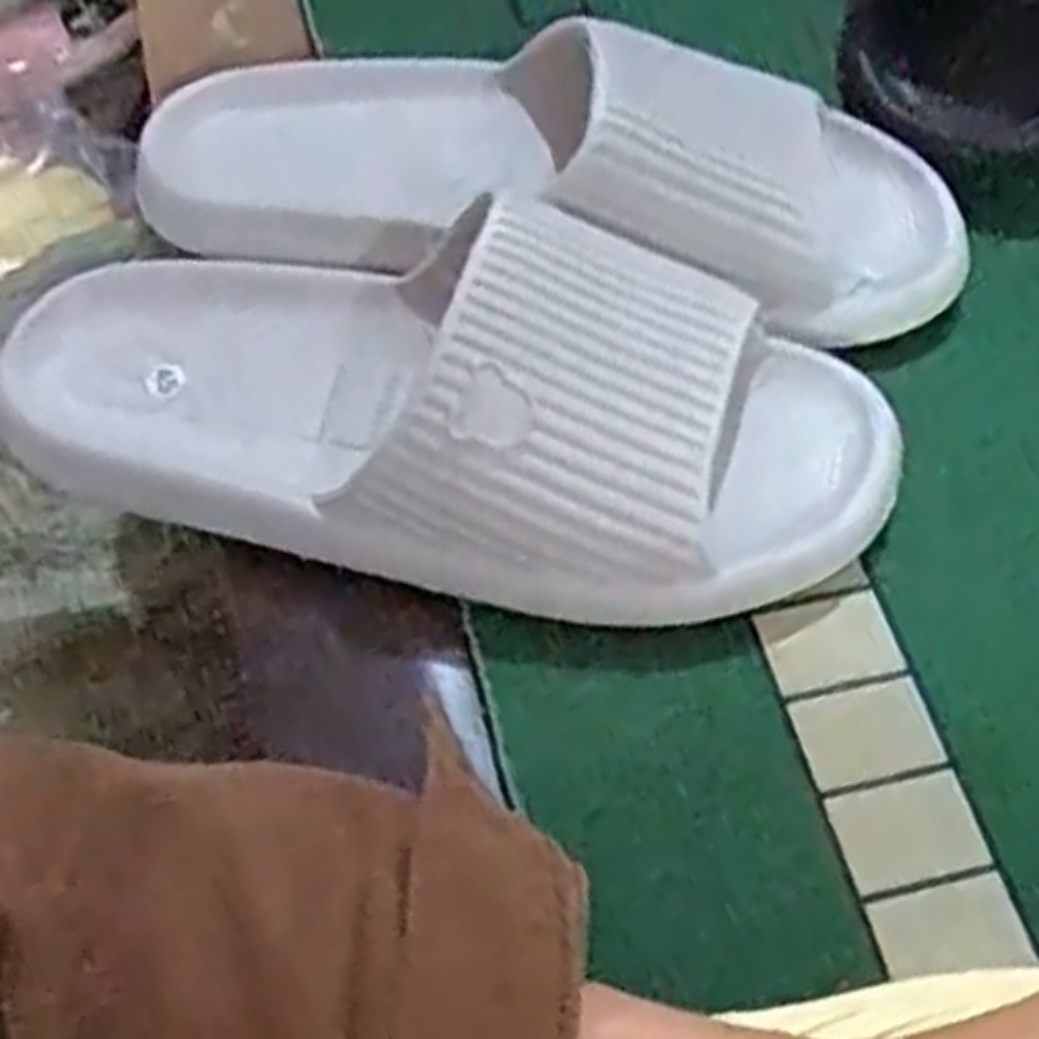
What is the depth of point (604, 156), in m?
0.462
